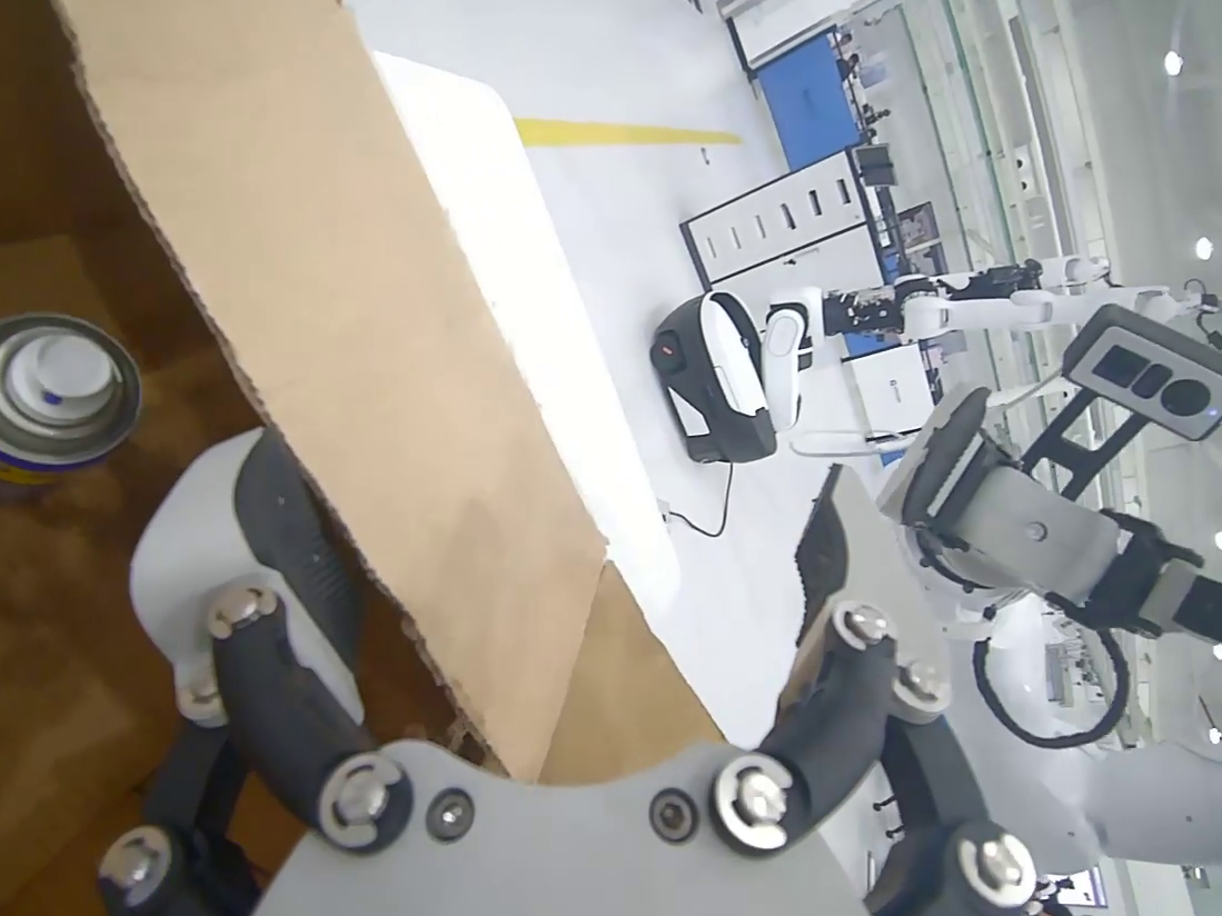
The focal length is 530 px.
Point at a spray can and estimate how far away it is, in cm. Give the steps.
Pixel: (46, 400)
Edge pixels: (32, 315), (57, 475)
Span in pixels = sqrt((57 - 32)**2 + (475 - 315)**2) = 162 px
True span ~ 4.5 cm
Distance = focal length * true span / span in pixels = 530 * 4.5 / 162 = 14.7 cm
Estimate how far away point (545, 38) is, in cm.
204.5
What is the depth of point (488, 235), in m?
0.489
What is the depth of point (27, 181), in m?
0.166
